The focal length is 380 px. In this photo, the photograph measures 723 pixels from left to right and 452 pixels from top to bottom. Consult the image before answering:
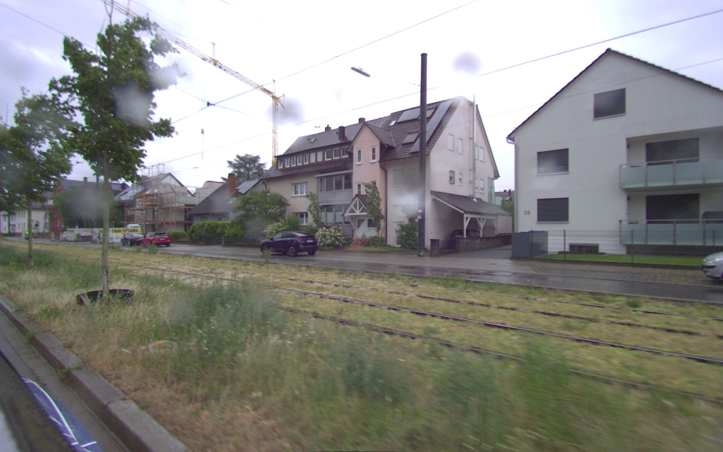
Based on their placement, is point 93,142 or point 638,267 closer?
point 93,142

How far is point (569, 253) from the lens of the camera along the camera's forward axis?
67.4 feet

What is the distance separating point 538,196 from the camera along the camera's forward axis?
74.5 feet

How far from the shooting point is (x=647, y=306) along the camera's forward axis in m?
7.70

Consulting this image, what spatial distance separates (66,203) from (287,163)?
1854 inches

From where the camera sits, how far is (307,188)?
1417 inches

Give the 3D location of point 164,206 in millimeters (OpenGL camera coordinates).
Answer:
(-28672, 2653, -56350)

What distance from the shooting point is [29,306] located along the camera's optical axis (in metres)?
6.51

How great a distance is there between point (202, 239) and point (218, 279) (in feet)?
93.5

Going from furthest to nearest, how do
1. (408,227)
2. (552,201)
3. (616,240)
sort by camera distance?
(408,227)
(552,201)
(616,240)

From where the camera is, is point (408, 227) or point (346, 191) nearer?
point (408, 227)

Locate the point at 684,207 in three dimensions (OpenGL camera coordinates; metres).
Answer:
(16.97, 0.85, -19.39)

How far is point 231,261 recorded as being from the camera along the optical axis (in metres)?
18.7

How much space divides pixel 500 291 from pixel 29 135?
46.6 feet

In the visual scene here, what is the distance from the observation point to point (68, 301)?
6.98 m

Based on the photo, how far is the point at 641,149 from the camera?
20.5 metres

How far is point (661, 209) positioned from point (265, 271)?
20642mm

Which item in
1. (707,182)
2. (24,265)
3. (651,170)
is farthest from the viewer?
(651,170)

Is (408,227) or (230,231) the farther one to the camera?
(230,231)

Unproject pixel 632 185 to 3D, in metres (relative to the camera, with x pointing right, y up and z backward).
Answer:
(14.20, 1.97, -19.32)

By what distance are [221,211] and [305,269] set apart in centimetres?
3300

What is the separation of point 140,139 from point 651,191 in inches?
889

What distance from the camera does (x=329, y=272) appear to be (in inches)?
546
